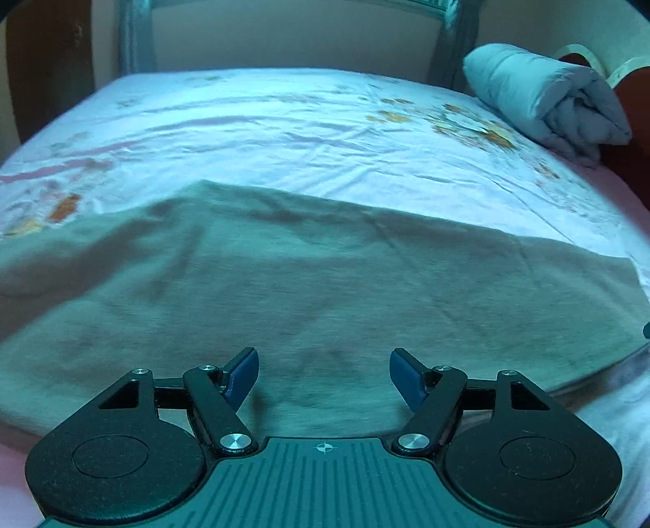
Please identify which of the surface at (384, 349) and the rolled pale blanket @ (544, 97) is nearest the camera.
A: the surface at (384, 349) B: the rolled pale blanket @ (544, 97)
A
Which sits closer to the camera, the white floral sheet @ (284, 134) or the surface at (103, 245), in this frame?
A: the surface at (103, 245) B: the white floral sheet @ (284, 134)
A
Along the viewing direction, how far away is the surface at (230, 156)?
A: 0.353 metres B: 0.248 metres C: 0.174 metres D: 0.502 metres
A
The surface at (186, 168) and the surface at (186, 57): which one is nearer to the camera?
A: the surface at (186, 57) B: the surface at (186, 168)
B
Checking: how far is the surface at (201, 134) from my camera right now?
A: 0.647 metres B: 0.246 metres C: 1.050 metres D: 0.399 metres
D
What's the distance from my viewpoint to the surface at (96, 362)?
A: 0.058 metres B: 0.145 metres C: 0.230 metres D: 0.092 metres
B
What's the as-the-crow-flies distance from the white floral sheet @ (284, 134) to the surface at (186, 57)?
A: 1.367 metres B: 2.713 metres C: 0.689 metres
A
